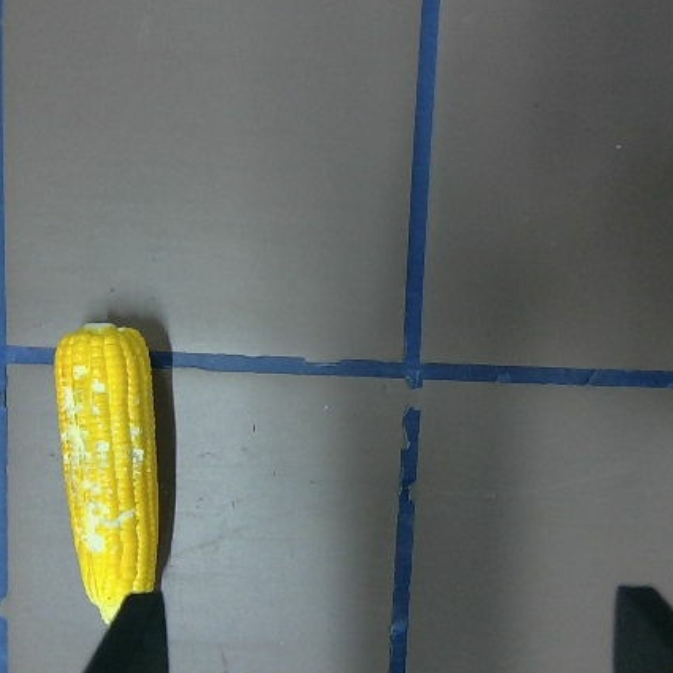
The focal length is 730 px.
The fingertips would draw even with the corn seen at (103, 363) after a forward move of 22.3 centimeters.
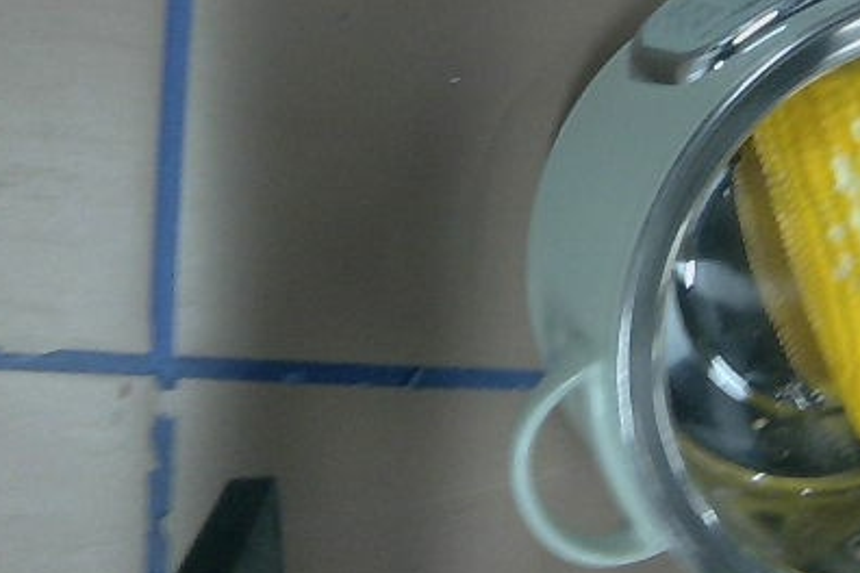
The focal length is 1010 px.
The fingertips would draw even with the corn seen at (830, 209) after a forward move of 19.5 centimeters.
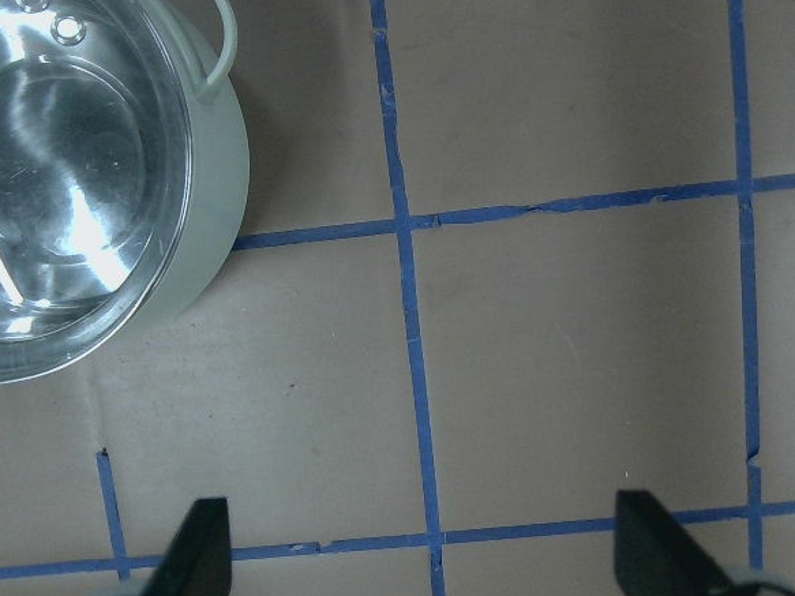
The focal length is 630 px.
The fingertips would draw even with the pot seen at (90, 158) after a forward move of 25.8 centimeters.
